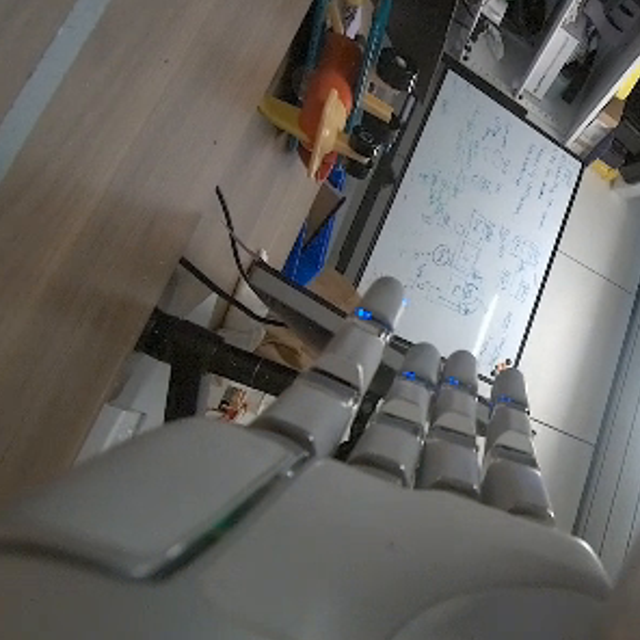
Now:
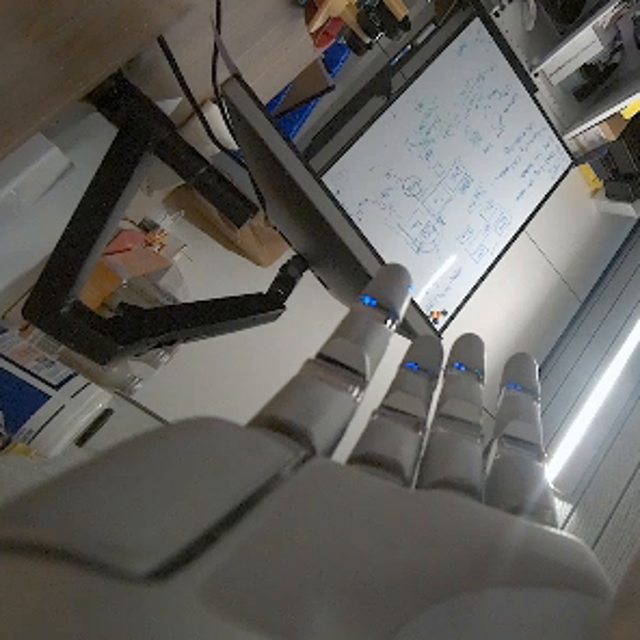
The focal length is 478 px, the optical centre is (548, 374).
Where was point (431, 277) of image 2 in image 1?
[481, 329]
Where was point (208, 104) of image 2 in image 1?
[240, 285]
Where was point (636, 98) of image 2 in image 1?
[628, 74]
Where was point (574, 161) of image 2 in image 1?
[583, 162]
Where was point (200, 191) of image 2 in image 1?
[259, 388]
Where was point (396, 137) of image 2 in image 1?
[412, 216]
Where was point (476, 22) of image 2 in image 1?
[450, 74]
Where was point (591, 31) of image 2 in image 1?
[561, 31]
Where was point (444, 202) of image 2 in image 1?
[474, 257]
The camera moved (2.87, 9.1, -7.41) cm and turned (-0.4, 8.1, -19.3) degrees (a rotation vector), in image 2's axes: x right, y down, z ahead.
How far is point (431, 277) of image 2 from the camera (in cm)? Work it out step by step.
Same point in image 1: (481, 329)
Lens distortion: small, but non-square pixels can throw off triangulation
Depth by eye ≈ 219.2 cm
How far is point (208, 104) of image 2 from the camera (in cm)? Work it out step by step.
Same point in image 1: (240, 285)
Lens distortion: small, but non-square pixels can throw off triangulation
Depth by eye ≈ 84.2 cm
